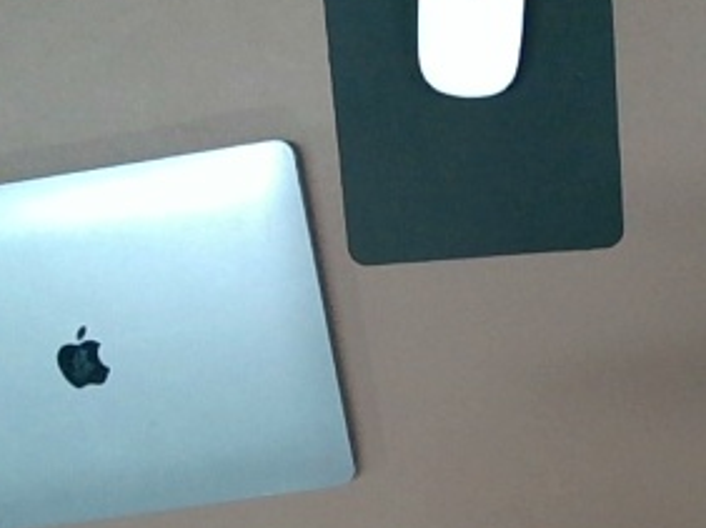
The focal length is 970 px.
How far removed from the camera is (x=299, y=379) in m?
0.60

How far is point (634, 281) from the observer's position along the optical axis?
1.873 feet

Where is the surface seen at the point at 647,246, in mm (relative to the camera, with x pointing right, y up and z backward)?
(177, 11, -567)

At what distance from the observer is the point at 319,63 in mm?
581

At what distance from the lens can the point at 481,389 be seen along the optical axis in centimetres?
59.2

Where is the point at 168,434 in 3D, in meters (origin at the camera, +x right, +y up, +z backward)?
(-0.111, -0.106, -0.614)

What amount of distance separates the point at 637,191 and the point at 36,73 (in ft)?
1.18

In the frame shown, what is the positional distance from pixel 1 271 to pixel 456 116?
28.7cm

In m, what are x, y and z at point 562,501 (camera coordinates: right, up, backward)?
(0.132, -0.150, -0.594)

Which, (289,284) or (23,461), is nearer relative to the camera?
(289,284)

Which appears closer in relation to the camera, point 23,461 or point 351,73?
point 351,73

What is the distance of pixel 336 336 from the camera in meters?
0.60

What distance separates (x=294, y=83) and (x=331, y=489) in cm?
24.9

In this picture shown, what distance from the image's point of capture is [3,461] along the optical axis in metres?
0.63

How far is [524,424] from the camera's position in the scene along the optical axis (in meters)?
0.59

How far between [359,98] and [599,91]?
0.14 meters

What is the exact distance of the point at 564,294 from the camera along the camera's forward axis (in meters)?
0.58

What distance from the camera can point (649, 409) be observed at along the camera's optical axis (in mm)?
579

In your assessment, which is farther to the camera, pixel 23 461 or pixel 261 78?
pixel 23 461

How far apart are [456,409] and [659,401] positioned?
0.13 meters

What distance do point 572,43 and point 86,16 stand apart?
281mm
